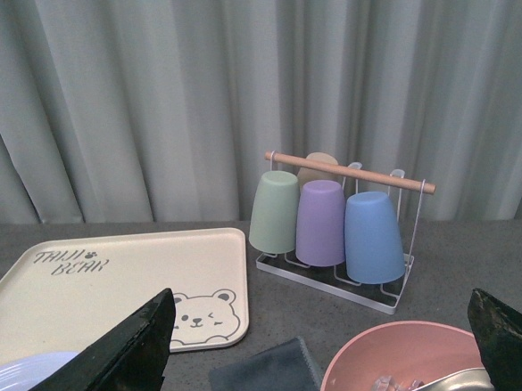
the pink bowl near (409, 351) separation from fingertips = 299 millimeters
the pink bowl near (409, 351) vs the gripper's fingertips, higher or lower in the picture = lower
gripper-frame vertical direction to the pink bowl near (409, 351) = down
